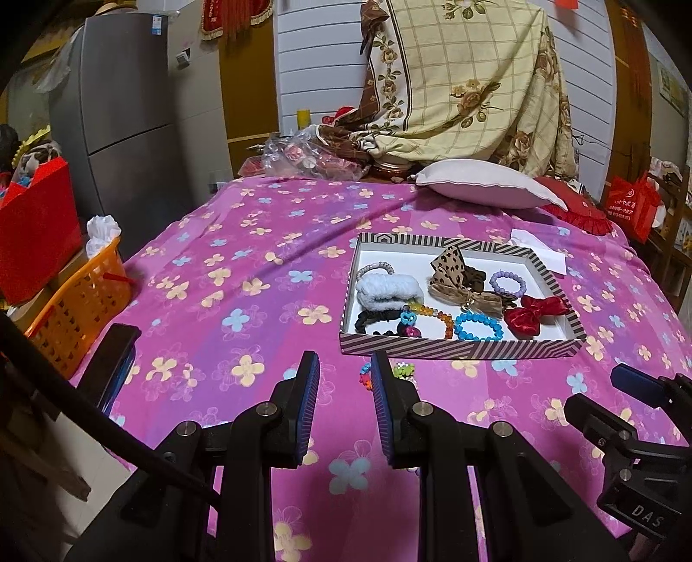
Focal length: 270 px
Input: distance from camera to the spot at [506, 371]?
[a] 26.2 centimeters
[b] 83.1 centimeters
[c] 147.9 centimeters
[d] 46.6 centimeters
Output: a
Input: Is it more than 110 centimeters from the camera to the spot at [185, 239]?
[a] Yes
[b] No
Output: b
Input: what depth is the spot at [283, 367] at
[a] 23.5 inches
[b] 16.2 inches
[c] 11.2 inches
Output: c
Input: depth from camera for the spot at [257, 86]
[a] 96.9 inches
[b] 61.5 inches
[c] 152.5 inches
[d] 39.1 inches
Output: d
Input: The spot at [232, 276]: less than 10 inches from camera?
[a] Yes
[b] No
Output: b
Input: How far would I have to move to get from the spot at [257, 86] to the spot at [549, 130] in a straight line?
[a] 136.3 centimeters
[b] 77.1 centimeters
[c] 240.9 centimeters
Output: a
